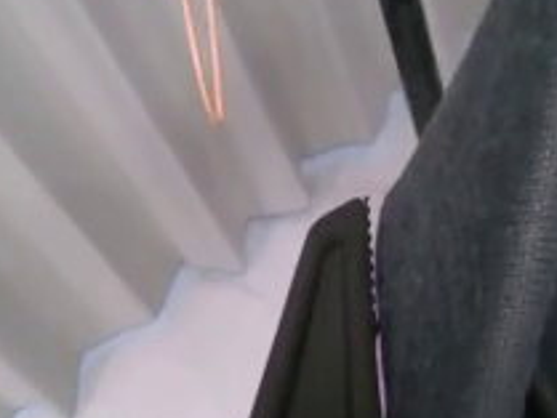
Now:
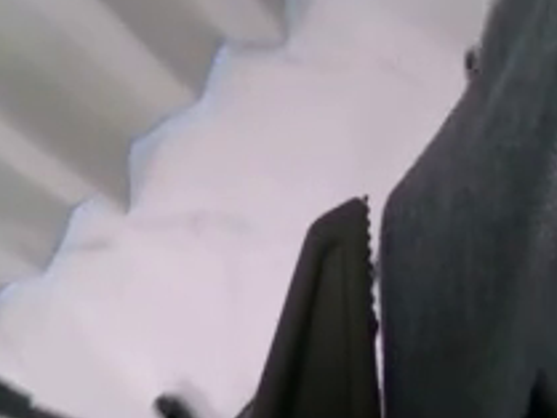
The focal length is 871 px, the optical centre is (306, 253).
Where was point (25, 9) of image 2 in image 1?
[2, 224]
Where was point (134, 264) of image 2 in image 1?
out of view
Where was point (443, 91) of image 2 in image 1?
hidden
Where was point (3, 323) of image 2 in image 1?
out of view
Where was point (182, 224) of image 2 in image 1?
out of view
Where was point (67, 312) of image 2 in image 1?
out of view
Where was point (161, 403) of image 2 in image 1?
out of view
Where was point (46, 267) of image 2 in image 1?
out of view
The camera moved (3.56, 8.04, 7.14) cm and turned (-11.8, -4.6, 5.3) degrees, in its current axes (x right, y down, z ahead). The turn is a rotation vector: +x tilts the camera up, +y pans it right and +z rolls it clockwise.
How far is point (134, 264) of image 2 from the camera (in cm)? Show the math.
Same point in image 1: out of view, so can't triangulate
Depth by eye ~ 148.3 cm
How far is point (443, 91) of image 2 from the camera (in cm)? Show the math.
Same point in image 1: hidden, so can't triangulate
Depth by eye ~ 136.9 cm
